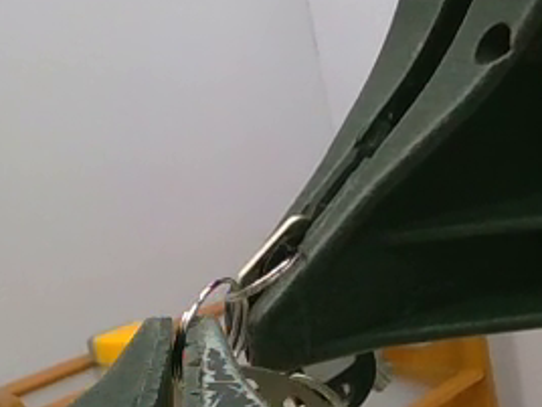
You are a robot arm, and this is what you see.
distance from camera to the spot at pixel (490, 207):
17.5 centimetres
closest to lens, the spot at pixel (142, 71) or the spot at pixel (7, 345):
The spot at pixel (7, 345)
the spot at pixel (106, 199) camera depth:
74.3 centimetres
the spot at pixel (178, 160)/the spot at pixel (464, 13) closer to camera:
The spot at pixel (464, 13)
